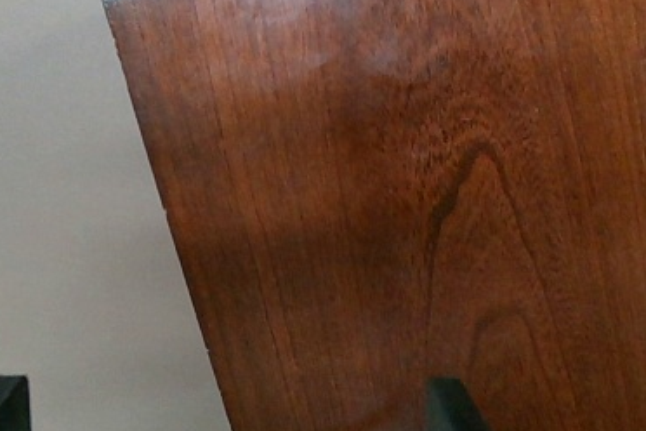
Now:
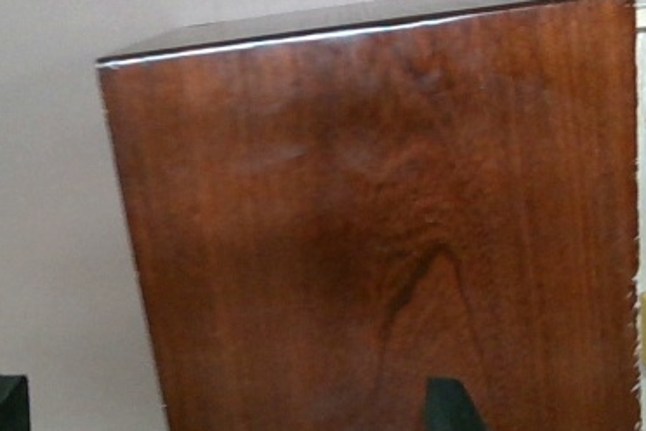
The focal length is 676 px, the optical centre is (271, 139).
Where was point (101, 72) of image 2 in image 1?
[106, 1]
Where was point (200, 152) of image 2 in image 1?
[219, 72]
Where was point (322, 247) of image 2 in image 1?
[356, 160]
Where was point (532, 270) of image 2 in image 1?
[578, 160]
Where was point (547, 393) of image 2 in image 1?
[607, 291]
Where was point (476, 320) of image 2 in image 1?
[525, 221]
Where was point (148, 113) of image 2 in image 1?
[160, 38]
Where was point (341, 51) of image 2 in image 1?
out of view
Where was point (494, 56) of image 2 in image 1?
out of view
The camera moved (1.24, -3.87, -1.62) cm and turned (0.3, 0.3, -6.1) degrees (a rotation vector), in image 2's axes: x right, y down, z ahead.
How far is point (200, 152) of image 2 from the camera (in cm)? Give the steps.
In image 1: (219, 72)
Lens distortion: small
Corrected for the turn = (219, 72) rotated by (-0.3, -0.3, 6.1) degrees = (223, 70)
Parallax in y = 70 − 152 = -82 px
Pixels from centre = 70 − 139 = -69 px
Depth = (focal length × move down − pixels from centre × move ahead) ÷ parallax = (676 × (-3.87) − (-69) × (-1.62)) ÷ (-82) = (-2616.12 − 111.78) ÷ (-82) = -2727.9 ÷ (-82) = 33.3 cm
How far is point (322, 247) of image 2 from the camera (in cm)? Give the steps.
In image 1: (356, 160)
Lens distortion: small
Corrected for the turn = (356, 160) rotated by (-0.3, -0.3, 6.1) degrees = (350, 172)
Parallax in y = 172 − 247 = -75 px
Pixels from centre = 172 − 139 = 33 px
Depth = (focal length × move down − pixels from centre × move ahead) ÷ parallax = (676 × (-3.87) − 33 × (-1.62)) ÷ (-75) = (-2616.12 − (-53.46)) ÷ (-75) = -2562.66 ÷ (-75) = 34.2 cm
